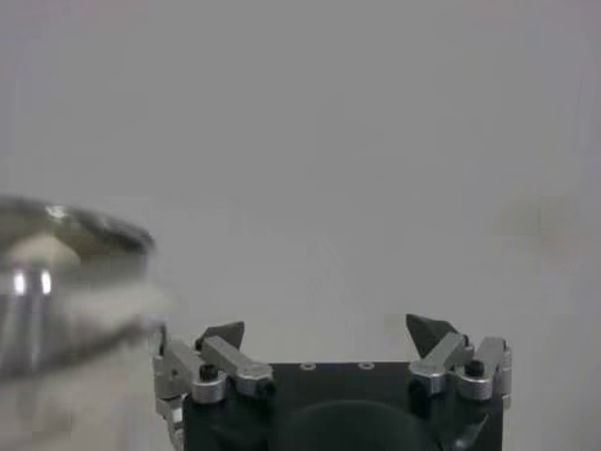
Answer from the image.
Q1. Which object, the spot at pixel (163, 107) or the spot at pixel (301, 373), has more distance to the camera?
(A) the spot at pixel (301, 373) (B) the spot at pixel (163, 107)
A1. (B) the spot at pixel (163, 107)

Q2. depth of the spot at pixel (130, 291)
(A) 313 mm (B) 207 mm
A2. (A) 313 mm

Q3. What is the distance between the camera and the spot at pixel (187, 54)?
(A) 664 mm (B) 1266 mm
A3. (A) 664 mm

Q4. How far is the spot at pixel (360, 110) from me, looking through this camera?
(A) 380 mm (B) 601 mm (C) 241 mm (D) 949 mm
A4. (B) 601 mm

Q5. Estimate how far from the lens the spot at pixel (491, 21) is.
(A) 136 mm (B) 218 mm (C) 351 mm (D) 565 mm
A5. (D) 565 mm

